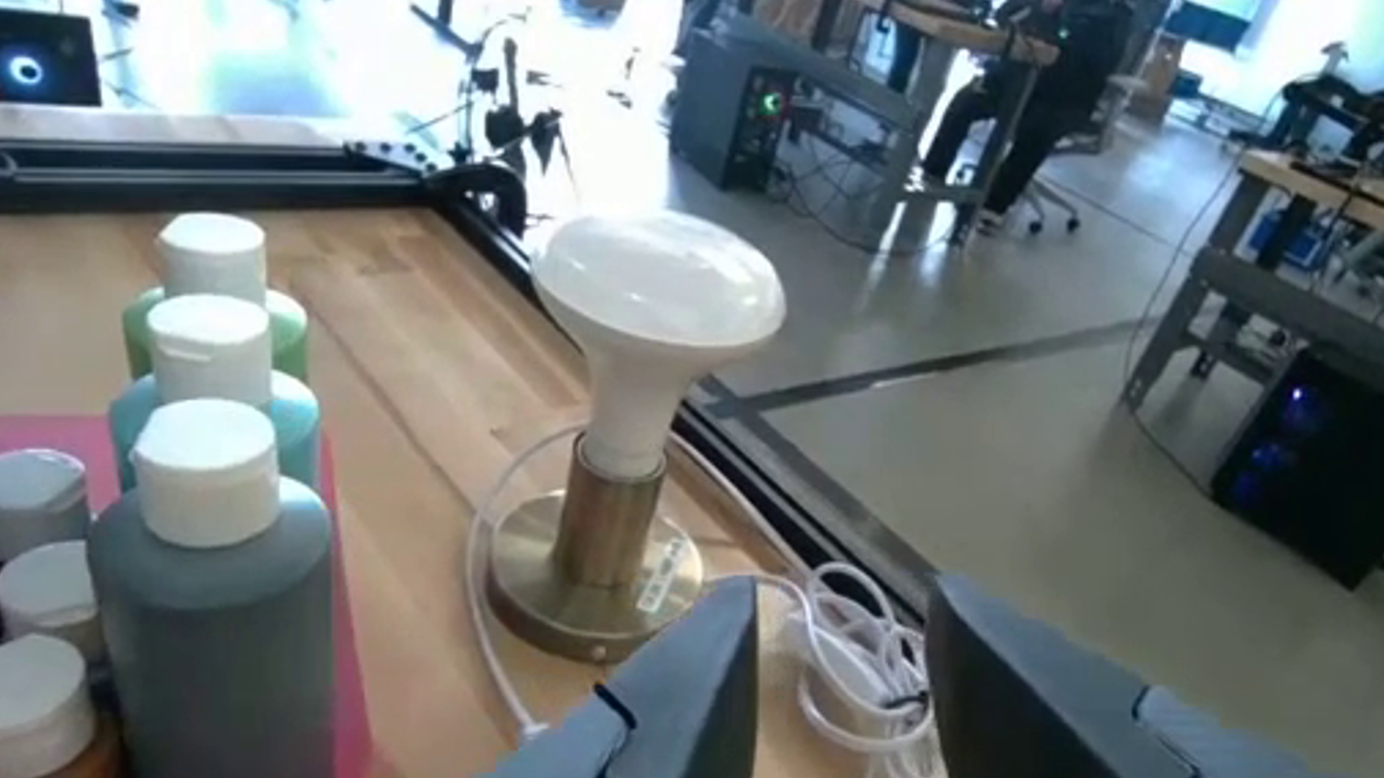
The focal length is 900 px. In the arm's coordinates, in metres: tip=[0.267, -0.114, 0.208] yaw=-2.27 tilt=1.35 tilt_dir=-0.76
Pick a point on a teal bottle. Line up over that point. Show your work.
Teal bottle: pixel (215, 628)
Going straight down, the gripper lands: below the picture
Gap right in the picture ≈ -0.113 m
Gap up in the picture ≈ 0.059 m
Picture right, in the arm's axes = (cos(yaw), sin(yaw)) = (cos(-2.27), sin(-2.27)) = (-0.644, -0.765)
Picture up, in the arm's axes = (-sin(yaw), cos(yaw)) = (0.765, -0.644)
Move = gap right × picture right + gap up × picture up = -0.113 × (-0.644, -0.765) + 0.059 × (0.765, -0.644) = (0.118, 0.048) m
Target = tip + move = (0.267, -0.114) + (0.118, 0.048) = (0.385, -0.066) m
Length of the move = √(0.118² + 0.048²) = 0.127 m
Lined up already (within 0.02 m)? 0.127 ≥ 0.02, so no
